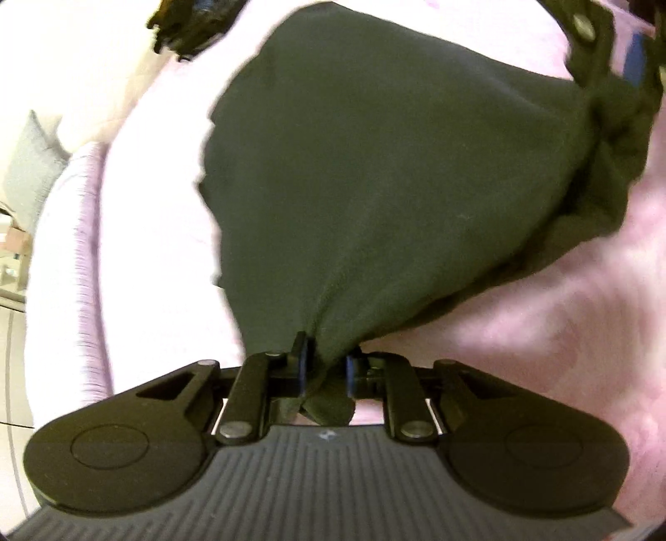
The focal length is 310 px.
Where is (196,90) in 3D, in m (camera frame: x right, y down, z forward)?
(-0.299, -0.398, 0.572)

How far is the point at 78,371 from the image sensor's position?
41.9 centimetres

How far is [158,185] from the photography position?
51.9cm

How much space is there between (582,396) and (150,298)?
510 mm

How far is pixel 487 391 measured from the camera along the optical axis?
74 millimetres

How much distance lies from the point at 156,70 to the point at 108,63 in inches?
8.00

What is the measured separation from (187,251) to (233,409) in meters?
0.359

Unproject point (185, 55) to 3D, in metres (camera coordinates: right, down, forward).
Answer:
(-0.418, -0.613, 0.676)

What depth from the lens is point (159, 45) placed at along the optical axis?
64.6 cm

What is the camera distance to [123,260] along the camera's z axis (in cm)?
53.4

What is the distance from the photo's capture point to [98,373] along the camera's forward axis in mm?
443

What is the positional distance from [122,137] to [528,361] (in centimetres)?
128.5

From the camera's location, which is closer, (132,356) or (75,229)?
(132,356)

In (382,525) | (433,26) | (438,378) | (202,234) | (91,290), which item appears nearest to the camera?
(382,525)

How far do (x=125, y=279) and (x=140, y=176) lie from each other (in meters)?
0.257

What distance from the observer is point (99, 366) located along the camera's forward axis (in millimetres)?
458

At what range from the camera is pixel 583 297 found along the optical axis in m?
0.140

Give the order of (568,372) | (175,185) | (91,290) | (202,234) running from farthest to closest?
1. (91,290)
2. (175,185)
3. (202,234)
4. (568,372)

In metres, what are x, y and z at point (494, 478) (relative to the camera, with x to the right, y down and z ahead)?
(0.029, 0.037, 0.041)

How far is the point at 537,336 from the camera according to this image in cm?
15.3

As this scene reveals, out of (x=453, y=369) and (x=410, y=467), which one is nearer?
(x=410, y=467)

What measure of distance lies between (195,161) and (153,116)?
470 millimetres

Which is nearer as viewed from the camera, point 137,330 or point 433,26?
point 433,26
